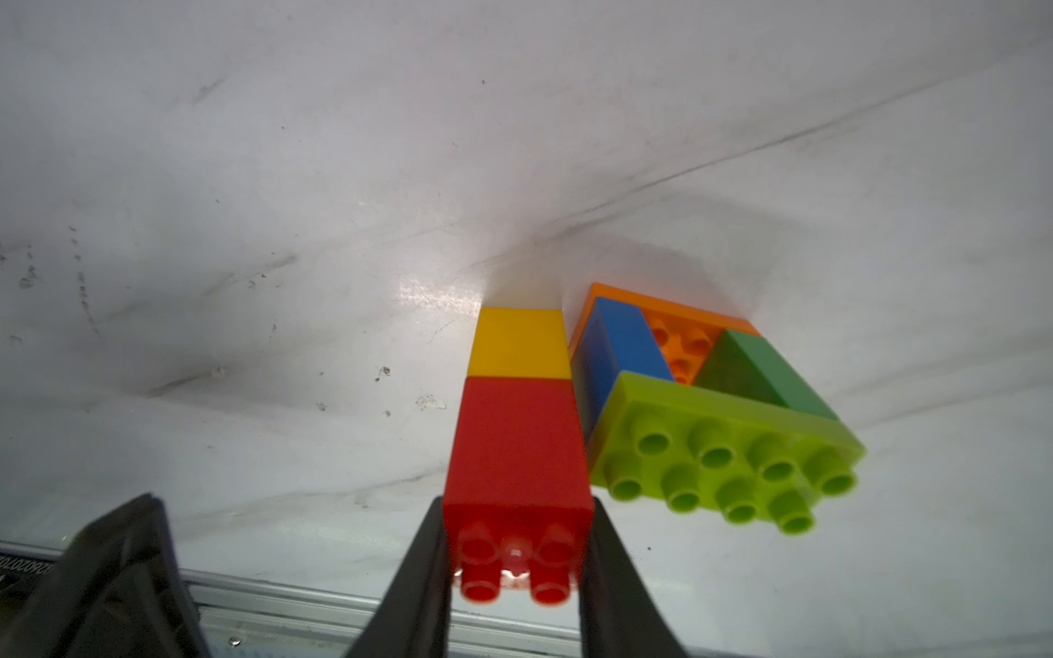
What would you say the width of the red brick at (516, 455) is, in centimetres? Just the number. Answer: 3.0
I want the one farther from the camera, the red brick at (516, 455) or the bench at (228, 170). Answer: bench
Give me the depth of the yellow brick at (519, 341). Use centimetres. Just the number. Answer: 12.3
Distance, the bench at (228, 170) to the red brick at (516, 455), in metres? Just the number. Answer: 0.126
